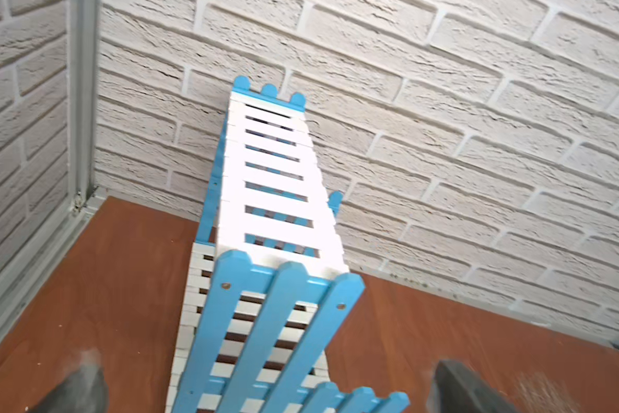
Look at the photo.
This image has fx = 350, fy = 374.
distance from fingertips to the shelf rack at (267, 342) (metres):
0.187
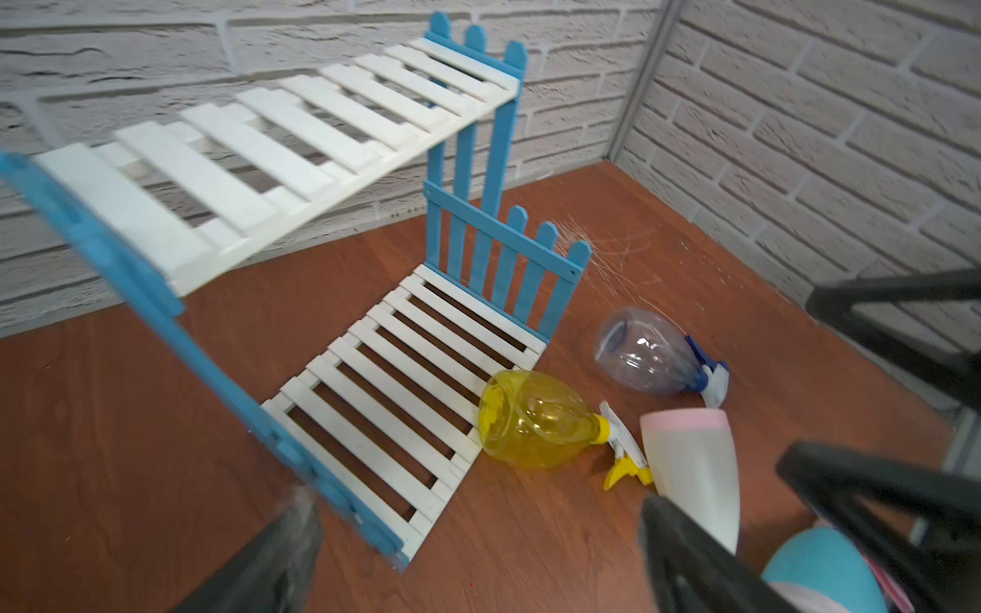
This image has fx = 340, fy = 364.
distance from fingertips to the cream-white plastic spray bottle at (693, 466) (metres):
0.342
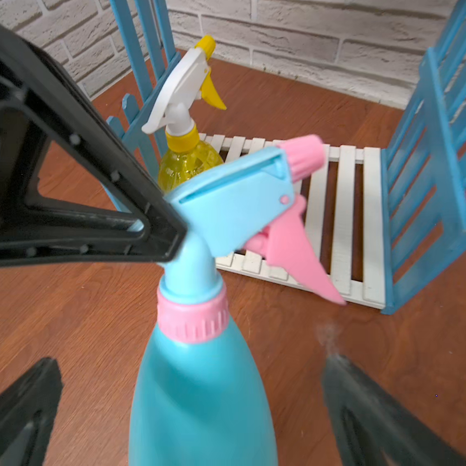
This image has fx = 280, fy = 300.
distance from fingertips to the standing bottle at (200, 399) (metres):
0.030
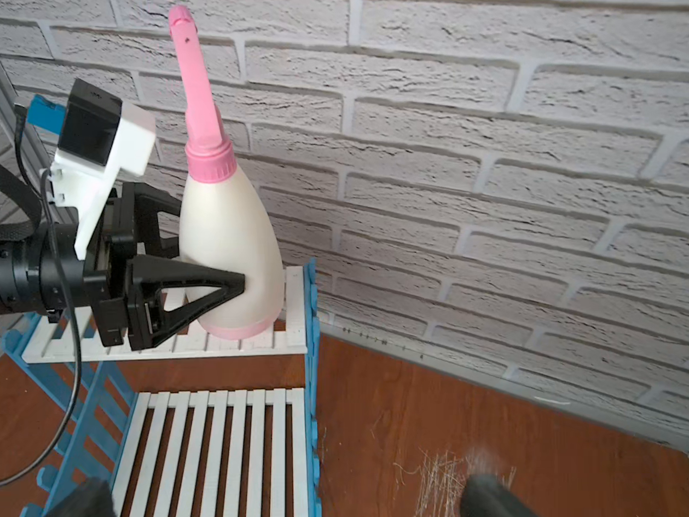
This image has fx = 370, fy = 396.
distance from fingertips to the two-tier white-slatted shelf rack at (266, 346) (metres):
0.258
